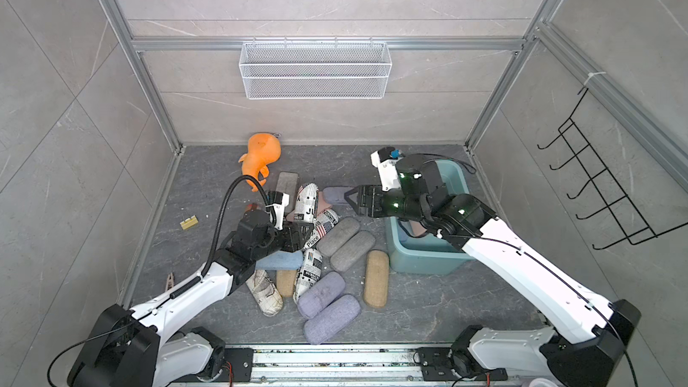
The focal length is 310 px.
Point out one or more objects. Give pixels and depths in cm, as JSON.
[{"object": "newspaper print case", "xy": [311, 271], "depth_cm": 86.1}, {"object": "grey fabric glasses case", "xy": [357, 247], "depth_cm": 91.6}, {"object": "gold binder clip", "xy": [187, 223], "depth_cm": 98.8}, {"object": "white wire mesh basket", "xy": [268, 73], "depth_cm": 90.1}, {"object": "black wire hook rack", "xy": [617, 201], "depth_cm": 64.2}]
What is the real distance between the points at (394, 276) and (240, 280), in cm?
48.3
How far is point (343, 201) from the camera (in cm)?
100.6
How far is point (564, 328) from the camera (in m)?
0.42
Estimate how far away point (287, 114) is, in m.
1.17
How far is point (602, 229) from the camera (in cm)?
73.1
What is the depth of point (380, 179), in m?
0.64
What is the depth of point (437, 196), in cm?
53.6
